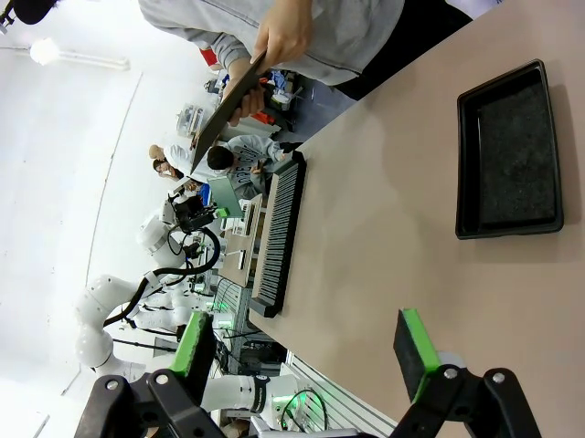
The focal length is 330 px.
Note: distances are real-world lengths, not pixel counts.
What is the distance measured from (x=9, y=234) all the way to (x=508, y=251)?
6044 millimetres

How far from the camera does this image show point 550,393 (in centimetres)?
20.4

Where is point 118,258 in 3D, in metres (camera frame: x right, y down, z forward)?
(-2.850, 0.527, 4.782)

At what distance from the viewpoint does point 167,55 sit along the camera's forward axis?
4.752m

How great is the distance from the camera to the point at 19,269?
3.955 meters

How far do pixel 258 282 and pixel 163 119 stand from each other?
5.123 meters

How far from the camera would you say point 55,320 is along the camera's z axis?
13.766 feet

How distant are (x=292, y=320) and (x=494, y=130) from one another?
0.638 metres

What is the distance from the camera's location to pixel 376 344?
48.0 cm

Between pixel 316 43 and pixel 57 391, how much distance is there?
5.316m

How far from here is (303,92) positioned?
13.855 feet

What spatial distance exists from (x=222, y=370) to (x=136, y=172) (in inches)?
162.61

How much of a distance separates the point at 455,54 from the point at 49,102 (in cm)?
623.8

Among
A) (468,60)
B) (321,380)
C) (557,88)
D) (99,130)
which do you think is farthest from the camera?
(99,130)

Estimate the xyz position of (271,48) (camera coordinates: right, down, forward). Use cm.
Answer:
(-3.7, -29.4, 48.8)

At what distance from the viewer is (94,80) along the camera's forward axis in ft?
15.479

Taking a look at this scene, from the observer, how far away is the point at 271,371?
2267 mm

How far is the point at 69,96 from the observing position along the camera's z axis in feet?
14.696

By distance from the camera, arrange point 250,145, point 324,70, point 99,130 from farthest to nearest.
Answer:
1. point 99,130
2. point 250,145
3. point 324,70

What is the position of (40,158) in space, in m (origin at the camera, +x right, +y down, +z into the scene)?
(-4.220, -1.131, 4.220)

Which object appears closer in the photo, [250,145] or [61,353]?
[250,145]
